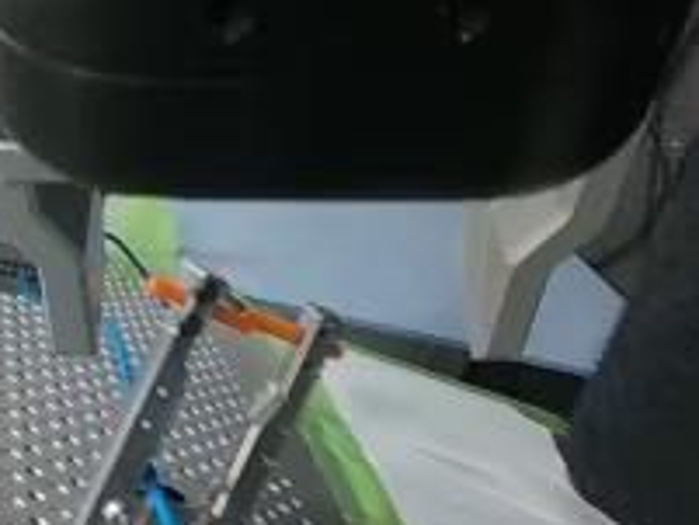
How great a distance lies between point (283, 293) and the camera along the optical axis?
0.921m

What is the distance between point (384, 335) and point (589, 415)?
186 millimetres

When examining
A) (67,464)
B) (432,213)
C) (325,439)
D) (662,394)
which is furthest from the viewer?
(432,213)

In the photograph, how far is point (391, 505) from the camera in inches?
23.06

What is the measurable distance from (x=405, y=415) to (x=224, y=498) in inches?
23.25

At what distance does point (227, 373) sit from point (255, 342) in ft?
0.305

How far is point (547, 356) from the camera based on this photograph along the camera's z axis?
3.390ft

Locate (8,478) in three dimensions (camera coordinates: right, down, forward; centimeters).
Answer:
(-14.2, 9.0, 42.7)

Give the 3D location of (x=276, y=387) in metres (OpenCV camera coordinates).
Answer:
(-0.014, 0.024, 0.198)

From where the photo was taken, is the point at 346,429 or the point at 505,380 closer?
the point at 346,429

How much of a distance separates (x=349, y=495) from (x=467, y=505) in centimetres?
12.2

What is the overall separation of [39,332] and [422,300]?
1.637 feet

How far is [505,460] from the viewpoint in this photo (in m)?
0.812

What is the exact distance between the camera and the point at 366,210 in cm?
116.7

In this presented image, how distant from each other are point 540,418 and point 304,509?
488 mm

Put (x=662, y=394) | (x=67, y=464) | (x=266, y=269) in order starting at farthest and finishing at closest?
(x=266, y=269)
(x=662, y=394)
(x=67, y=464)

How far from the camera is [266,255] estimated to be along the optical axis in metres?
0.953

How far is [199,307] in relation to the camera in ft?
0.609

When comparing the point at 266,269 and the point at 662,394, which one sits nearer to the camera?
the point at 662,394

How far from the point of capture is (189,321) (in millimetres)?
187

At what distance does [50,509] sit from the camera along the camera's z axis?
41.7 cm

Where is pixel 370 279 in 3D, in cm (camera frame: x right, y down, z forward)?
(2.0, 1.7, 101.7)
